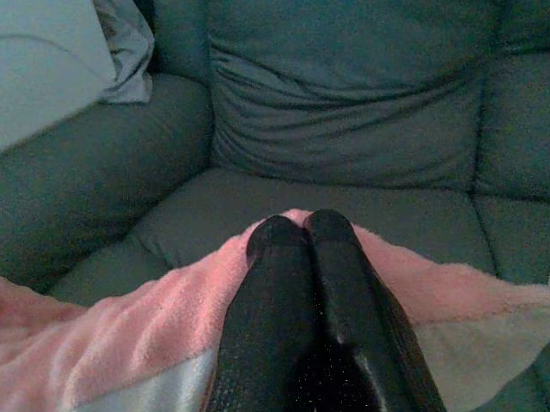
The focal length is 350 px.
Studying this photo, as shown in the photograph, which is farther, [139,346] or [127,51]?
[127,51]

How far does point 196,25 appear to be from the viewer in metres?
0.711

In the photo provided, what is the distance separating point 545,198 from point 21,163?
77.6 cm

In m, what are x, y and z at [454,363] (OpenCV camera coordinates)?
(0.045, 0.040, 0.088)

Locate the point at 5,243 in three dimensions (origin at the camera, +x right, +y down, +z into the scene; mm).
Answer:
(-318, 44, 411)

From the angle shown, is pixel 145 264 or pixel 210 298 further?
pixel 145 264

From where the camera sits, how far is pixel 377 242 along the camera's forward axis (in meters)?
0.113

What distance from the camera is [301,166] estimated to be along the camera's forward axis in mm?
632

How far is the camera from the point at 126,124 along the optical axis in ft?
1.965

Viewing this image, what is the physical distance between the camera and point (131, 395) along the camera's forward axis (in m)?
0.086

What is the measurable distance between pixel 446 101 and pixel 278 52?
0.295 metres

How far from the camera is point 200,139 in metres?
0.709

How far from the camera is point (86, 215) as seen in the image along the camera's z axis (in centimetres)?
49.4

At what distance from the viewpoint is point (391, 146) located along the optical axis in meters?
0.591

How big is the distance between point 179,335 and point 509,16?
68.2 centimetres

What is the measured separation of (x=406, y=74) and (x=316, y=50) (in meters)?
0.152

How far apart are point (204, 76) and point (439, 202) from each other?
53.0 cm

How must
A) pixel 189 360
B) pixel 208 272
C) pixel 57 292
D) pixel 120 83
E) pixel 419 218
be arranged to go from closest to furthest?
pixel 189 360, pixel 208 272, pixel 57 292, pixel 419 218, pixel 120 83

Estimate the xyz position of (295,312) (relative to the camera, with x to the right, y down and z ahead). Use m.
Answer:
(0.003, 0.018, 0.059)

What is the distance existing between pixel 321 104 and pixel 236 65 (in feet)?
0.591

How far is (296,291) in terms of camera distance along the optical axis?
6.2 centimetres

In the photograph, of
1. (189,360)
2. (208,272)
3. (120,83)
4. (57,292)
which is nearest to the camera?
(189,360)
